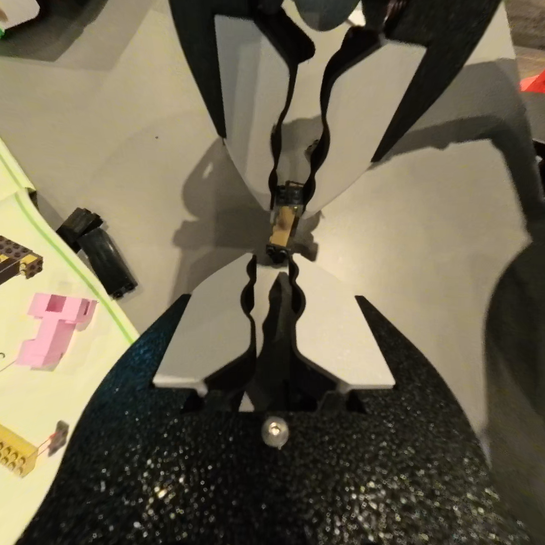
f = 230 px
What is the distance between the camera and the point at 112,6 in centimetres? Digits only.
24.0
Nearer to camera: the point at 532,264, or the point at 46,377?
point at 46,377
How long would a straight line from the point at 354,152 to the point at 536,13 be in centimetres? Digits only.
263.8
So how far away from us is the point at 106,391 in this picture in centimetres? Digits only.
6.0
